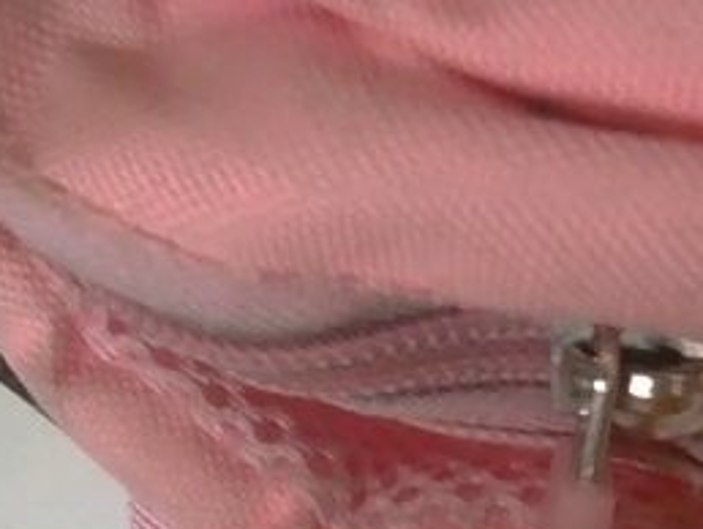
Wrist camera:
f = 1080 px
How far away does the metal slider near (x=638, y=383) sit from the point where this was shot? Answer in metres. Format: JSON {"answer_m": 0.082}
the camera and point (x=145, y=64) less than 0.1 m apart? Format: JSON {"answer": true}
